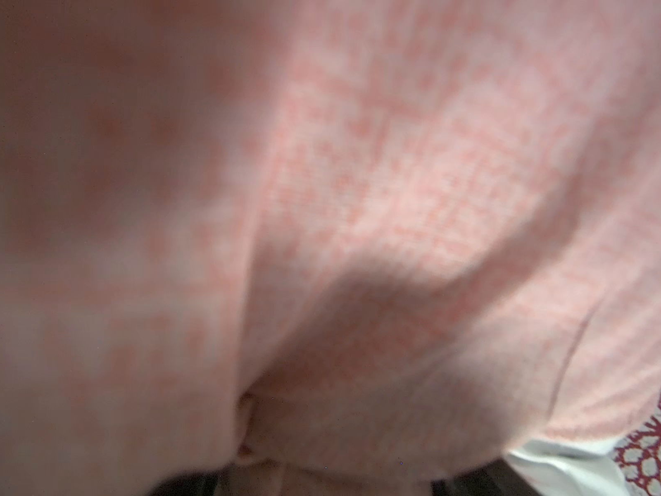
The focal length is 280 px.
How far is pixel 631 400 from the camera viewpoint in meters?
0.086

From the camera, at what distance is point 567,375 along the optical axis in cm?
7.4

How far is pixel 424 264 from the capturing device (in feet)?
0.197

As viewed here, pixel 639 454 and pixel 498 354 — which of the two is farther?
pixel 639 454

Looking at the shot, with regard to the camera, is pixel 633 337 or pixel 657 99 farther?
pixel 633 337

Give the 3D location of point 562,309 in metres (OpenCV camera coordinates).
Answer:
(0.057, 0.014, 0.067)

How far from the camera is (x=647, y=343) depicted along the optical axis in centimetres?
7.5

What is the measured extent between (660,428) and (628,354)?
577 millimetres

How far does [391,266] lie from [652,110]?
0.188 feet

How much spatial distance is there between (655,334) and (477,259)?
6.0 cm

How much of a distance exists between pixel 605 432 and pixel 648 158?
84 mm

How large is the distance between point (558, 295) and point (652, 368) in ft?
0.151

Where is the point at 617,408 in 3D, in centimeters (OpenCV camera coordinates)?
(9.1, 4.7, 8.6)

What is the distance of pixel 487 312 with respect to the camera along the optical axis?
6.5 cm

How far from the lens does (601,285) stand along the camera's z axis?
6.5 centimetres

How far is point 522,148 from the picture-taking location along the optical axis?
2.03 inches

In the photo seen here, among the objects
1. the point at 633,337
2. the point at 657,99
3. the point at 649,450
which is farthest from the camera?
the point at 649,450

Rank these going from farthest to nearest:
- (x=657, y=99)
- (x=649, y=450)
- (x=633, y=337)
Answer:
(x=649, y=450) > (x=633, y=337) > (x=657, y=99)

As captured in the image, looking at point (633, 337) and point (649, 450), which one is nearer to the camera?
point (633, 337)

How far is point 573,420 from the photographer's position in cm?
8.5

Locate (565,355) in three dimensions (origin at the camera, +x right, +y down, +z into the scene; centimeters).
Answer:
(6.2, 2.6, 7.1)

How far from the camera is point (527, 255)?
0.199 feet

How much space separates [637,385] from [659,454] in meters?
0.574
